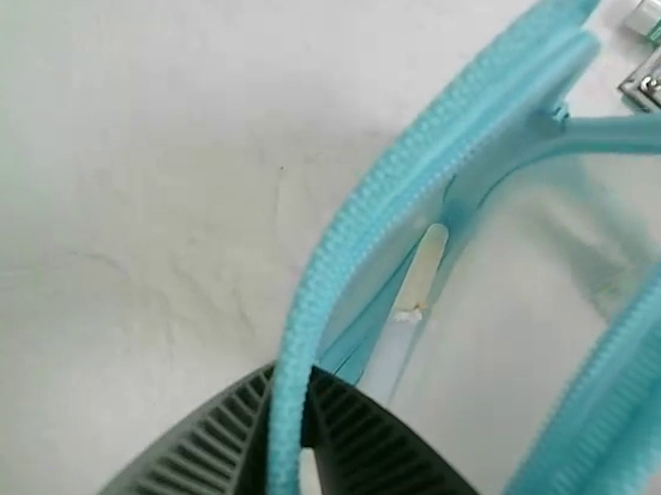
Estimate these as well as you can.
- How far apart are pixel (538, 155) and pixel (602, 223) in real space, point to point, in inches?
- 1.7 in.
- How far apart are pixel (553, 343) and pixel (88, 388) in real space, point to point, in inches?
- 9.8 in.
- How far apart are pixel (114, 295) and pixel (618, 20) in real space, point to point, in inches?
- 12.2 in.
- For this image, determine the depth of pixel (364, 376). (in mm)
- 285 mm.
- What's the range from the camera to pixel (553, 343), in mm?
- 285 mm.
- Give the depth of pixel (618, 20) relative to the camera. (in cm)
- 29.9 cm.
